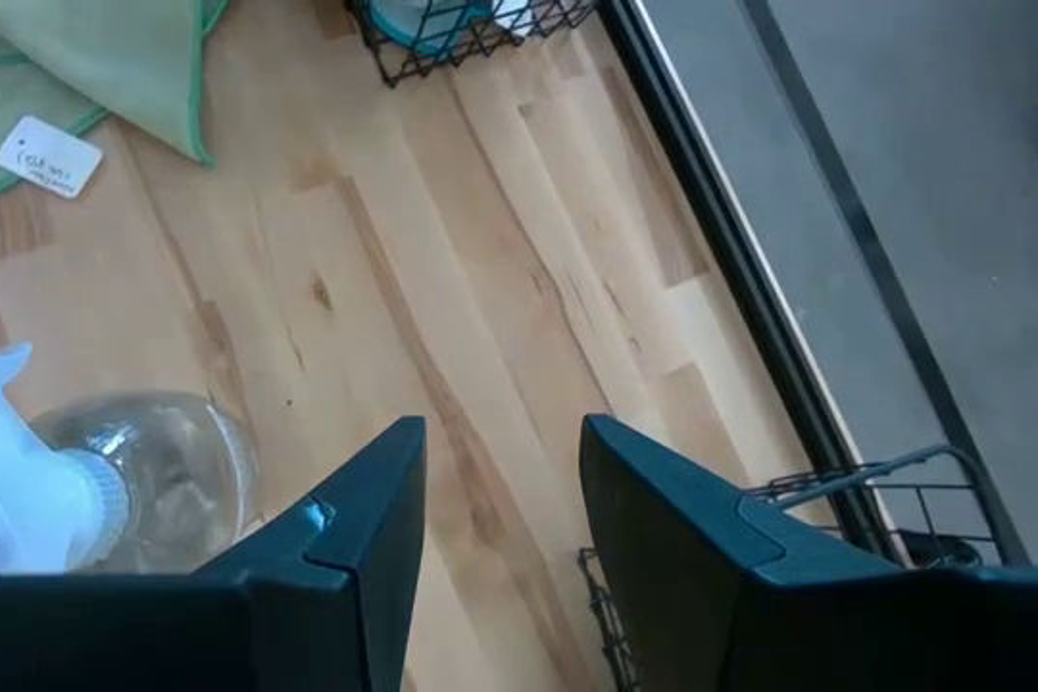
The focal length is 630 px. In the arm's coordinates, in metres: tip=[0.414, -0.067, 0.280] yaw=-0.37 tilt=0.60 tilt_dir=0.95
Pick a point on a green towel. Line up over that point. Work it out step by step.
Green towel: pixel (64, 60)
Spot straight below the gripper: (402, 470)
Error right in the image ≈ -0.206 m
Error up in the image ≈ 0.229 m
Image right, in the arm's axes = (cos(yaw), sin(yaw)) = (cos(-0.37), sin(-0.37)) = (0.932, -0.362)
Image up, in the arm's axes = (-sin(yaw), cos(yaw)) = (0.362, 0.932)
Move = error right × image right + error up × image up = -0.206 × (0.932, -0.362) + 0.229 × (0.362, 0.932) = (-0.109, 0.288) m
New position = tip + move = (0.414, -0.067) + (-0.109, 0.288) = (0.305, 0.221) m
Length of the move = √((-0.109)² + 0.288²) = 0.308 m
Lined up before the move (within 0.02 m)? 0.308 ≥ 0.02, so no
